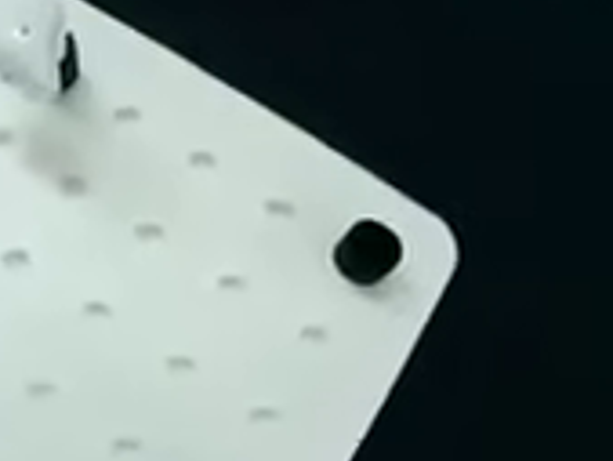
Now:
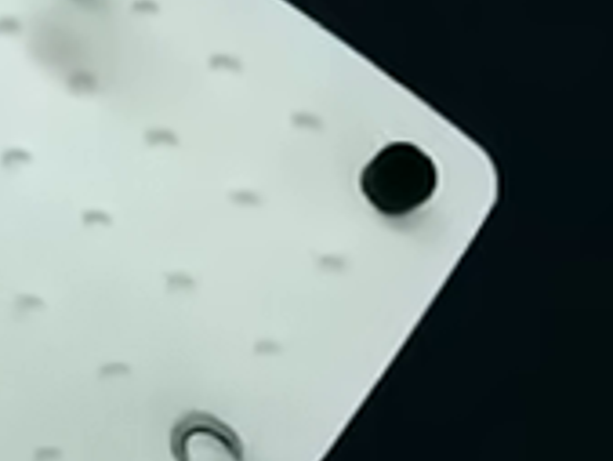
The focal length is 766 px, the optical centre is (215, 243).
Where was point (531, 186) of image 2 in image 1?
[489, 248]
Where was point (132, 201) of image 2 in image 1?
[129, 291]
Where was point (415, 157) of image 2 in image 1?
[380, 232]
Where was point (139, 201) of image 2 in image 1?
[135, 290]
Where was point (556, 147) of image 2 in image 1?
[507, 209]
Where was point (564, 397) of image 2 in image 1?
[535, 434]
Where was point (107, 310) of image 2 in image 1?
[113, 391]
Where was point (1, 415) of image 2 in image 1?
out of view
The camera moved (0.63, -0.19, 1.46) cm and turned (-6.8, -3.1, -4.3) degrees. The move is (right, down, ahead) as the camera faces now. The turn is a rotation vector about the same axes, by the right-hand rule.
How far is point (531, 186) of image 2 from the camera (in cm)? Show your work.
Match in image 1: (489, 248)
Lens distortion: too large to triangulate
Depth ≈ 15.7 cm
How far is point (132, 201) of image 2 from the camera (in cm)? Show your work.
Match in image 1: (129, 291)
Lens distortion: small
With the camera's turn undone = (129, 291) rotated by (6.8, 3.1, 4.3) degrees = (171, 195)
Shift in x = 171 − 132 = 39 px
Pixels from centre = 171 − 215 = -44 px
Depth = (focal length × move right − pixels from centre × move ahead) ÷ shift = (766 × 0.63 − (-44) × 1.46) ÷ 39 = (482.58 − (-64.24)) ÷ 39 = 546.82 ÷ 39 = 14.0 cm
